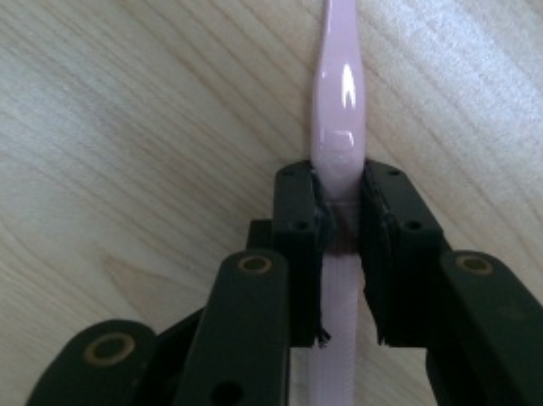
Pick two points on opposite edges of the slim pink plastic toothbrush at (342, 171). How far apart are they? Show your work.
Real size ~ 1.0 cm
Edges: (314, 171), (363, 172)
Size in the image = sqrt((363 - 314)**2 + (172 - 171)**2) = 49 px
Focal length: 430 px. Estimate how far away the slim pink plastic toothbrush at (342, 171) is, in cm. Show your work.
Depth = focal length * real size / size in the image = 430 * 1.0 / 49 = 8.8 cm
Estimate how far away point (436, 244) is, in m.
0.071
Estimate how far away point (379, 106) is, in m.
0.103
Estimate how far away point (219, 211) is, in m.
0.113
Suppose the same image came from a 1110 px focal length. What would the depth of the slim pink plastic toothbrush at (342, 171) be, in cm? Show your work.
Depth = focal length * real size / size in the image = 1110 * 1.0 / 49 = 22.7 cm
